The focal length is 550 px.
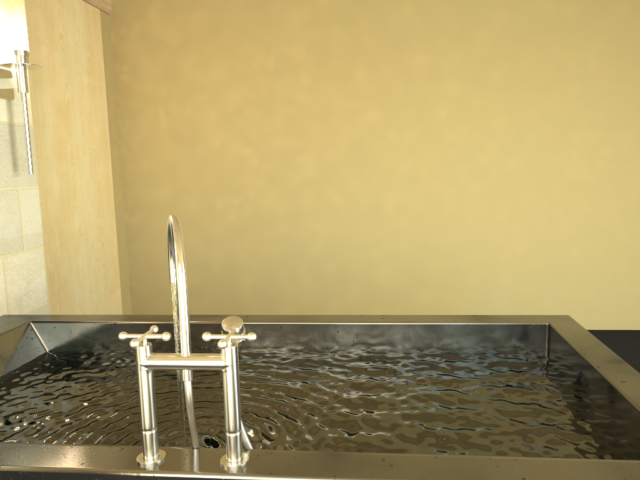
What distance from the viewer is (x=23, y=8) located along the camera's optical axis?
99.3 inches

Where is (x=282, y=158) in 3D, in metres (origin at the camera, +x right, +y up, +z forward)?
(-0.29, 0.57, 4.30)

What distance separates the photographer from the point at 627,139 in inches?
157

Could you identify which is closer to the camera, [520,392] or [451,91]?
[520,392]

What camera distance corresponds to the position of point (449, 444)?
130 centimetres

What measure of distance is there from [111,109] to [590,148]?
362cm

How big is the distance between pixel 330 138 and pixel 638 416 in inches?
129

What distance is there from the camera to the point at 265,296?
4.45 meters

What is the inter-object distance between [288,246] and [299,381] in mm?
2688

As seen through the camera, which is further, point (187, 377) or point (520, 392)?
point (520, 392)

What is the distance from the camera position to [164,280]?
4528mm

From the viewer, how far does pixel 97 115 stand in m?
4.08

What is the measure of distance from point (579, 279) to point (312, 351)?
2.95 m

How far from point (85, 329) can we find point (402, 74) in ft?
9.74

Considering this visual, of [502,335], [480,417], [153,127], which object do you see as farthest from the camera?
[153,127]

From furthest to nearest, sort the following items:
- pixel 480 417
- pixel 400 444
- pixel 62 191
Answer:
pixel 62 191 > pixel 480 417 > pixel 400 444

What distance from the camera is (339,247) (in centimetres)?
433

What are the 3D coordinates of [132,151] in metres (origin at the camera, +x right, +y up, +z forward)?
(-1.49, 0.64, 4.43)

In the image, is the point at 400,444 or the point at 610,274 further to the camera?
the point at 610,274

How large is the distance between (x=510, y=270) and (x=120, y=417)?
3.36m

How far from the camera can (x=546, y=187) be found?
13.5ft

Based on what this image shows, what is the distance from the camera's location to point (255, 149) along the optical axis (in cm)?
431

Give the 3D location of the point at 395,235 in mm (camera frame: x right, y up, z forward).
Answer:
(581, -34, 4273)
